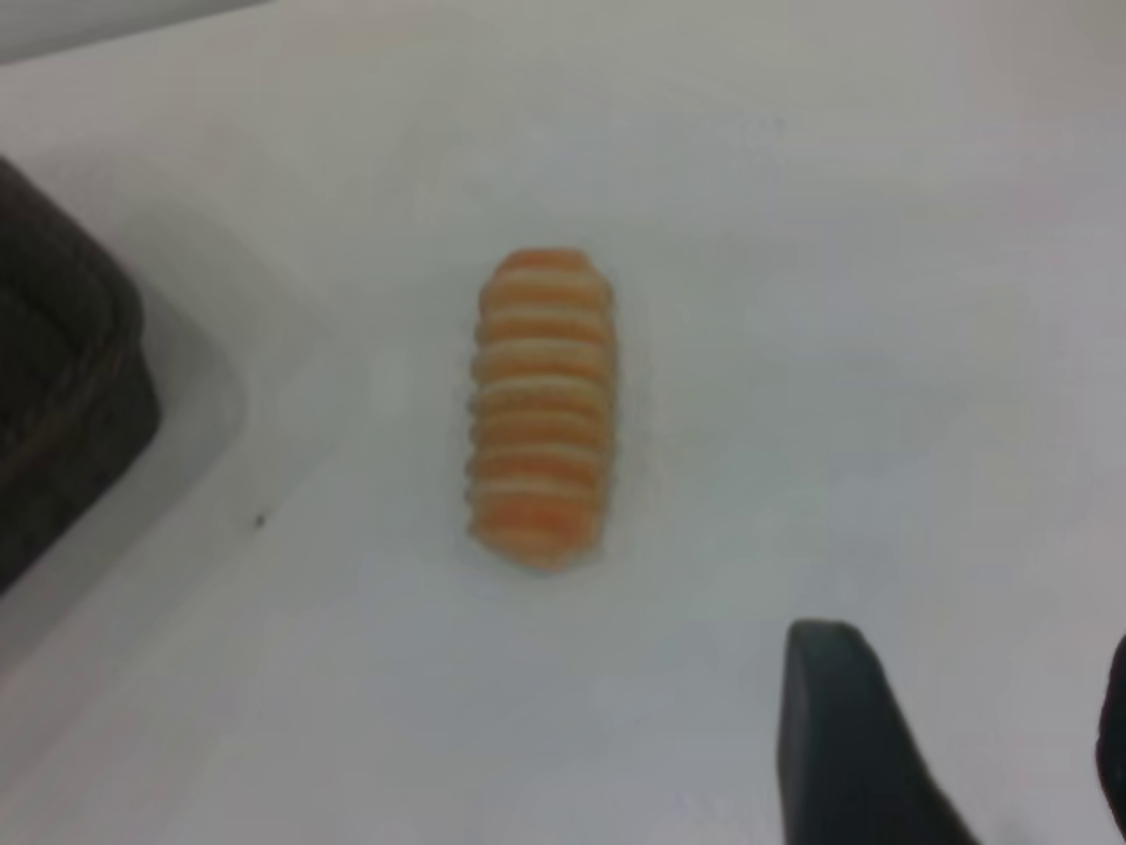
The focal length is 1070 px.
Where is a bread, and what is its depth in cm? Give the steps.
Pixel: (542, 411)
Endpoints: (470, 406), (615, 411)
Span in pixels = sqrt((615 - 470)**2 + (411 - 406)**2) = 145 px
Actual span ~ 6.2 cm
Distance from the camera = focal length * actual span / span in pixels = 1070 * 6.2 / 145 = 45.8 cm
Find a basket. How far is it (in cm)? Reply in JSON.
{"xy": [62, 416], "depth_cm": 44.9}
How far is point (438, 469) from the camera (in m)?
0.49
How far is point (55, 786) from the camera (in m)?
0.46
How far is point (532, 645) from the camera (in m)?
0.45
